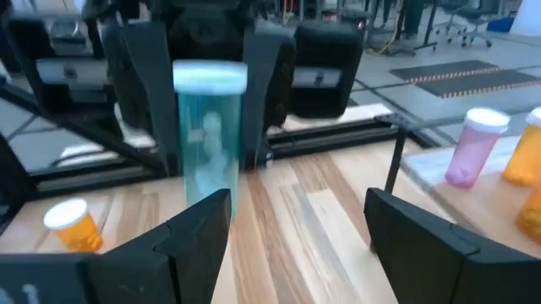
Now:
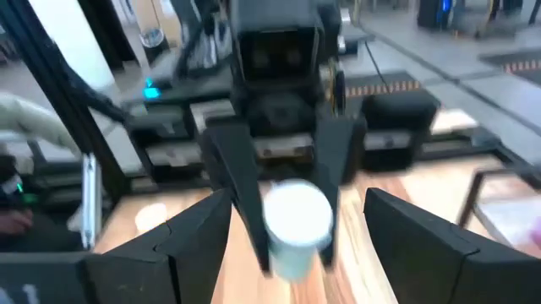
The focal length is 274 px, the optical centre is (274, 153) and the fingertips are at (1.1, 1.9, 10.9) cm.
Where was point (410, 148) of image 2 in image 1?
[339, 88]
